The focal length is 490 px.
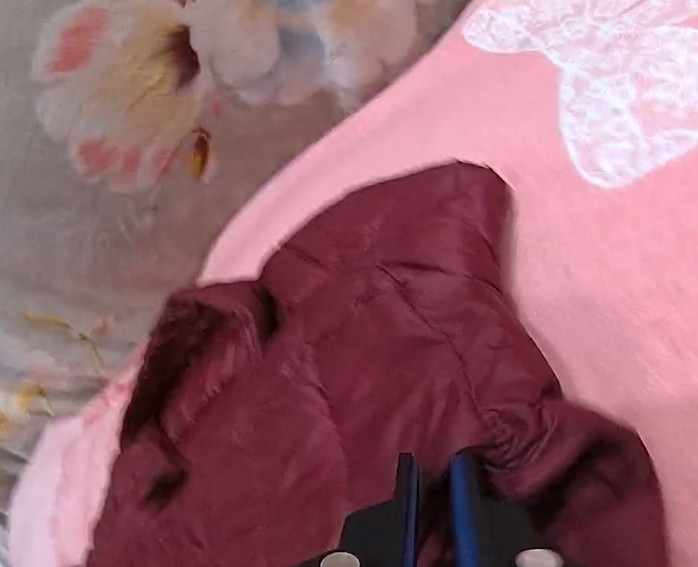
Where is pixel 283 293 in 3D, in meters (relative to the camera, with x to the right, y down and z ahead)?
(-0.039, 0.005, 0.293)

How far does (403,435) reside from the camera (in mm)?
148

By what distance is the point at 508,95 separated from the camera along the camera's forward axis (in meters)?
0.273

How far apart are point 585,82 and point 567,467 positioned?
8.14 inches

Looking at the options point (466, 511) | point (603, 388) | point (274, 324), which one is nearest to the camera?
point (466, 511)

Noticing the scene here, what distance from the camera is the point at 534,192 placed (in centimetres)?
20.9

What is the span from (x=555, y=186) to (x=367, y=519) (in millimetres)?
169

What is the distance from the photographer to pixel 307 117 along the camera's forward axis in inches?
17.19

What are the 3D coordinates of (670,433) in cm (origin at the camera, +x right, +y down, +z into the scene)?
(8.9, 4.0, 10.9)

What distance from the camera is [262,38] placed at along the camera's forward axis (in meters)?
0.368

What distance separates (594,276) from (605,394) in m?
0.049

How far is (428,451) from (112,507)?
0.412m

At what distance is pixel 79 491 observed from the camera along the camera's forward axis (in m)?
0.515

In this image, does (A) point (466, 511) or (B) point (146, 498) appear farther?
(B) point (146, 498)

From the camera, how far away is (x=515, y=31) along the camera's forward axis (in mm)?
317

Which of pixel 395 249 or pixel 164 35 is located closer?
pixel 395 249

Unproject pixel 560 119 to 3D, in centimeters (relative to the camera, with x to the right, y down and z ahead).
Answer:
(10.4, -8.7, 22.3)

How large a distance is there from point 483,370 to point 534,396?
1.9cm

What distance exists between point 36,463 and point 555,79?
2.658 ft

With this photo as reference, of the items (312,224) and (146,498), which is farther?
(146,498)

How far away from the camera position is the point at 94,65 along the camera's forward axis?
0.332 m

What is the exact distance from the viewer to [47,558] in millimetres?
481

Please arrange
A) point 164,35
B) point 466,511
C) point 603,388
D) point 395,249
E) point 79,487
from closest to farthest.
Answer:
point 466,511
point 603,388
point 395,249
point 164,35
point 79,487
